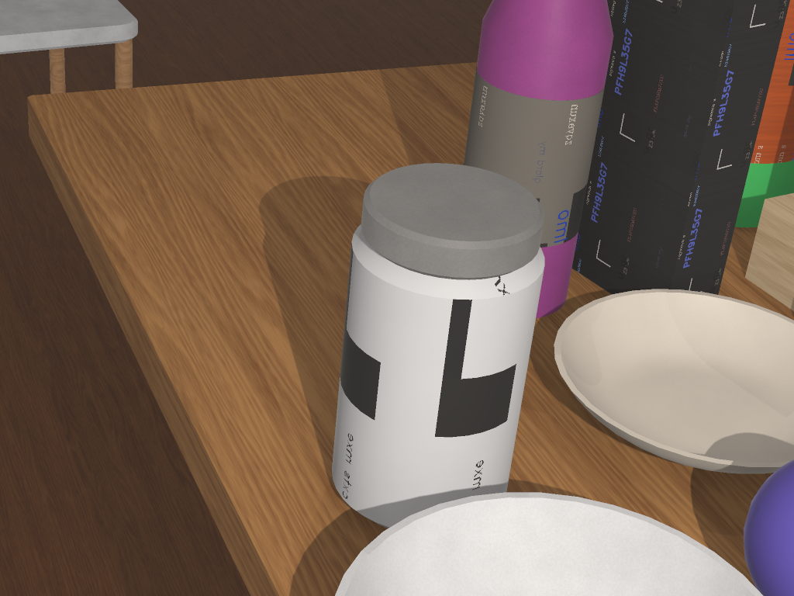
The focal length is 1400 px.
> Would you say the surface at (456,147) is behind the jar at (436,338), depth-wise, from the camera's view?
Yes.
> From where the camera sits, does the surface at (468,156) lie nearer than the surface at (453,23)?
Yes.
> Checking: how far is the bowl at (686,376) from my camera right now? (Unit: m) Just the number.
0.644
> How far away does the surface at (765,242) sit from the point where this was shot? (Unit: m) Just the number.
0.722
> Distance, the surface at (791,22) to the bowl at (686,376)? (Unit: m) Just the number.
0.212
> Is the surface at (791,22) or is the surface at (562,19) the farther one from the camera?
surface at (791,22)
